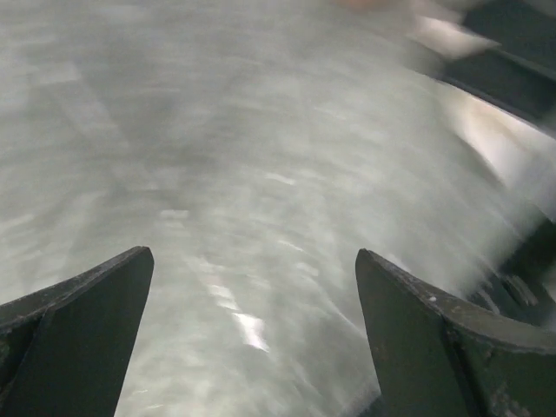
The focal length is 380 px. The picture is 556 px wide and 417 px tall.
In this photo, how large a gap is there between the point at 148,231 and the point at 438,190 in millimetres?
328

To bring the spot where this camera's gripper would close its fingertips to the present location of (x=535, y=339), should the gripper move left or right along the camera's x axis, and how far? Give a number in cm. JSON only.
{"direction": "right", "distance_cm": 5.4}

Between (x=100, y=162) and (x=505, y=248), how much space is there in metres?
0.465

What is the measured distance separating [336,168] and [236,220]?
125mm

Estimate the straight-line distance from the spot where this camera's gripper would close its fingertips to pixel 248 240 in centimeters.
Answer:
21.7

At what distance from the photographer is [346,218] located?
0.402m

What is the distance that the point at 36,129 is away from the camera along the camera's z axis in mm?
322

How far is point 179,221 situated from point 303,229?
0.407 feet

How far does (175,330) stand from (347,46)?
14.24 inches

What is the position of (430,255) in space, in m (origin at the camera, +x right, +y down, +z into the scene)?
(0.173, 0.054, 0.428)

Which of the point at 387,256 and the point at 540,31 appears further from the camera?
the point at 387,256

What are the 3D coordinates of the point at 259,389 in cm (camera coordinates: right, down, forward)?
(-1.7, 16.8, 34.6)

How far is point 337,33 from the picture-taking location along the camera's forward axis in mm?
438

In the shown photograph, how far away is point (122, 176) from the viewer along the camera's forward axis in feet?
1.109

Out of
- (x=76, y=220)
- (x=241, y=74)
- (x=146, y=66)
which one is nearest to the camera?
(x=76, y=220)

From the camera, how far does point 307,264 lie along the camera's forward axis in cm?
38.0

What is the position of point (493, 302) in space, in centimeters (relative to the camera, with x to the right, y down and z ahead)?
(25.1, 11.0, 43.9)

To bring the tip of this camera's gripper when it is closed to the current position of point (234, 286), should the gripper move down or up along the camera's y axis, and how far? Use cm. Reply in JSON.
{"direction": "down", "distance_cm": 5.5}

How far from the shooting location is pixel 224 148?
37.3cm

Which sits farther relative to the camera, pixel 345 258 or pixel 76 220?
pixel 345 258

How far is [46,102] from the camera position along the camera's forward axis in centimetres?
32.8

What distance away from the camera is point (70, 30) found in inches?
13.56

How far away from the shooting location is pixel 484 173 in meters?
0.473

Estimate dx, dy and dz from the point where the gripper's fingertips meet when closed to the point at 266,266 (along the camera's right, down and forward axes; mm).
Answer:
(-2, 38, 218)

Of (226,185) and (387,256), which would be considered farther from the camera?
(387,256)

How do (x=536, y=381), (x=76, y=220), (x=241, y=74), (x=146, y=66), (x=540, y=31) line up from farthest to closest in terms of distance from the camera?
(x=241, y=74), (x=146, y=66), (x=76, y=220), (x=540, y=31), (x=536, y=381)

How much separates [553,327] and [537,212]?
0.467 feet
